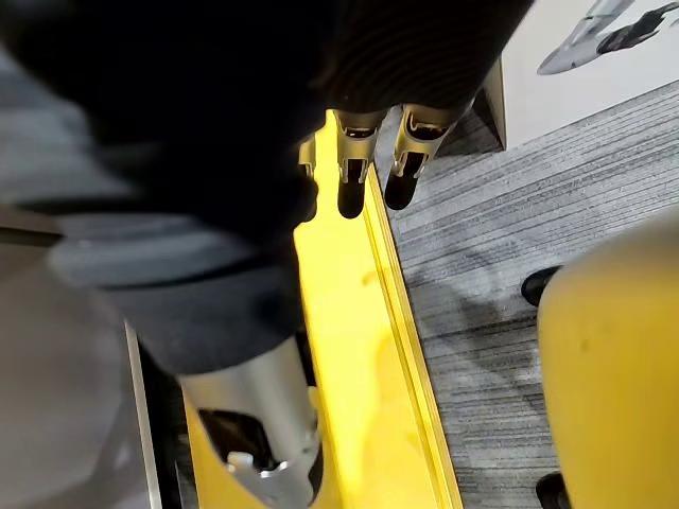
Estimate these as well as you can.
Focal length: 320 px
depth at the surface at (300, 378) - 8 centimeters
the surface at (622, 133) camera distance - 43 centimeters
camera range gap the surface at (170, 459) over the surface at (628, 235) - 73 centimeters
